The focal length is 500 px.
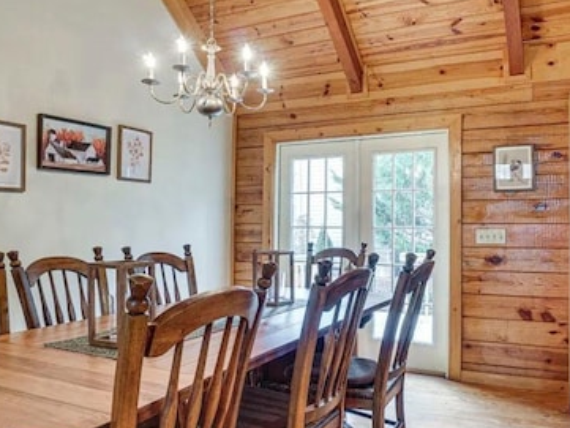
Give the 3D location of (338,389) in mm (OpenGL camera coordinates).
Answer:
(210, -670, -1873)

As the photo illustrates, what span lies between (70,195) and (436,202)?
8.43ft

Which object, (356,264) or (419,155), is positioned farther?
(419,155)

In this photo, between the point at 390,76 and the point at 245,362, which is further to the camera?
the point at 390,76

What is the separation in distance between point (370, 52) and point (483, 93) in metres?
0.95

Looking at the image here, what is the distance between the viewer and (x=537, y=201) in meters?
3.35

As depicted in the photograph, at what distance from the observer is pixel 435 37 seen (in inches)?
143

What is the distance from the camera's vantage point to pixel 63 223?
3.30 m

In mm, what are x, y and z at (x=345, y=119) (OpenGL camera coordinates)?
(515, 792, -4138)

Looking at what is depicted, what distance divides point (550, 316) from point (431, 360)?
0.94m

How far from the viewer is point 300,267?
439 cm

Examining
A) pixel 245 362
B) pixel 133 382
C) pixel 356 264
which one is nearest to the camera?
pixel 133 382

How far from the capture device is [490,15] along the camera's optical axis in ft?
11.0

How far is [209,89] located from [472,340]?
2585 mm

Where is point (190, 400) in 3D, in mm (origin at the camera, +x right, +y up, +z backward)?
(-222, -446, -1208)

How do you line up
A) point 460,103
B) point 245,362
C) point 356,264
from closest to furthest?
point 245,362
point 356,264
point 460,103

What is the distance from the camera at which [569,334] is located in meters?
3.20

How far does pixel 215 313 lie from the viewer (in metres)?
1.15

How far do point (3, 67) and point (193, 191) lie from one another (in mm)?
1667

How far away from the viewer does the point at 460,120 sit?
143 inches

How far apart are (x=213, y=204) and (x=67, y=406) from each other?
3.35 metres

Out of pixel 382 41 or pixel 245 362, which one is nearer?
pixel 245 362

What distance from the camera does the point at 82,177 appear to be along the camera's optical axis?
3.42m
